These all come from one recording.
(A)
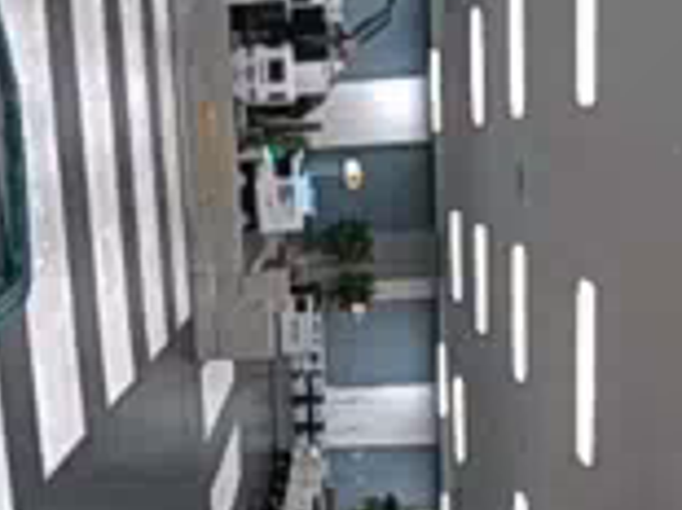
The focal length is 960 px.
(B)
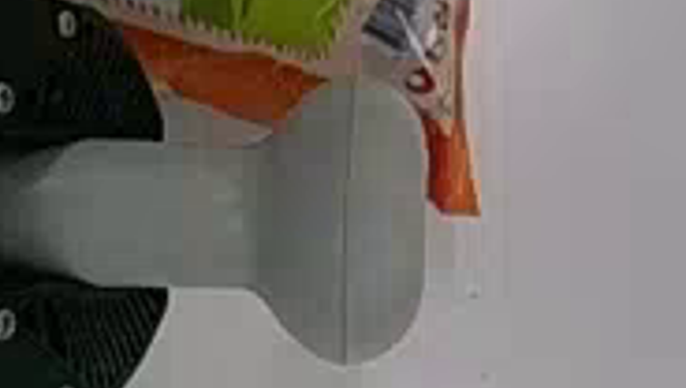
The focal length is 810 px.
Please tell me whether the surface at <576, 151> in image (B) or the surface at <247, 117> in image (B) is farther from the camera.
The surface at <576, 151> in image (B)
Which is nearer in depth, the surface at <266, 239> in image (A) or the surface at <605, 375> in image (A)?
The surface at <605, 375> in image (A)
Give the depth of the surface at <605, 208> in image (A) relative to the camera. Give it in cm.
615 centimeters
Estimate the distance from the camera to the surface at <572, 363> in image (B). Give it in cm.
37 centimeters
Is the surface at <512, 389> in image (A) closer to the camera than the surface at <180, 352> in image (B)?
Nope
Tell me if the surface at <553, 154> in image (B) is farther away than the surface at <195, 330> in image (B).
Yep
